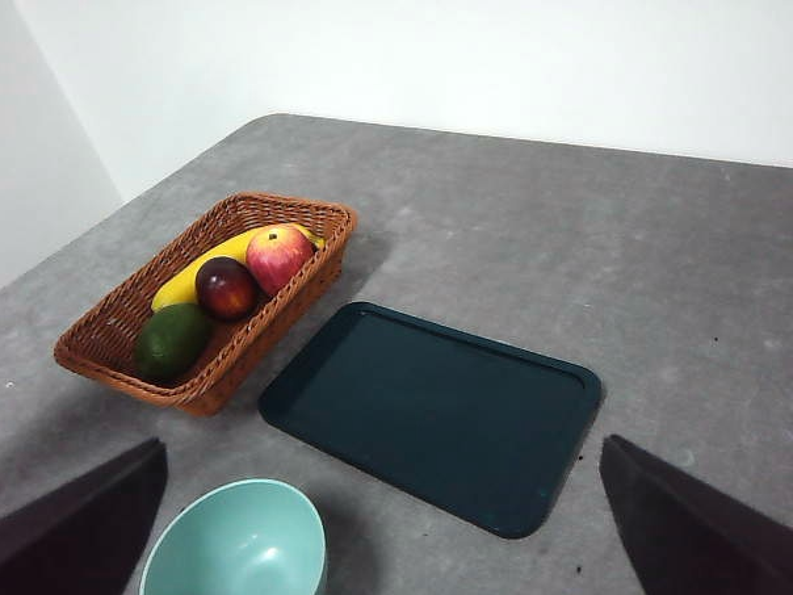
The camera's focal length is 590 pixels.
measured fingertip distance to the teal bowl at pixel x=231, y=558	347 mm
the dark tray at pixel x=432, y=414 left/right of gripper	right
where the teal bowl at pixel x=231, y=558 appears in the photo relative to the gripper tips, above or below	below
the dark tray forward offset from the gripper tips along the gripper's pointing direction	323 mm
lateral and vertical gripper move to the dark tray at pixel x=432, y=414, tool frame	right 40 mm and down 184 mm
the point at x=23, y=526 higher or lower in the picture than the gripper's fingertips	lower
